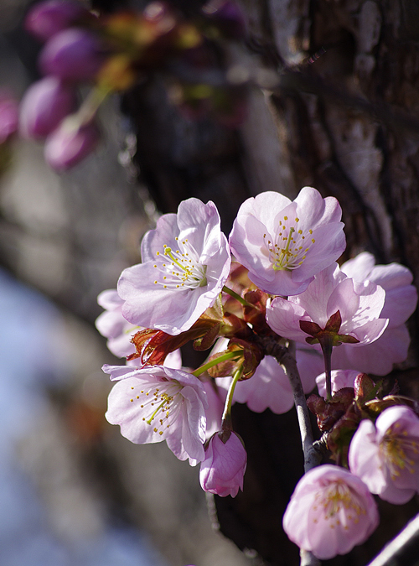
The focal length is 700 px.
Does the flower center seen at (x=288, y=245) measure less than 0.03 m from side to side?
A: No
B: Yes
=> B
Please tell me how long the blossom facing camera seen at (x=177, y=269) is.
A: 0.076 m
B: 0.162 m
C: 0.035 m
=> C
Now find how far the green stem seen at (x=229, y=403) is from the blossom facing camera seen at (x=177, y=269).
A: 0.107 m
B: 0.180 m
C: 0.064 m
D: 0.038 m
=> D
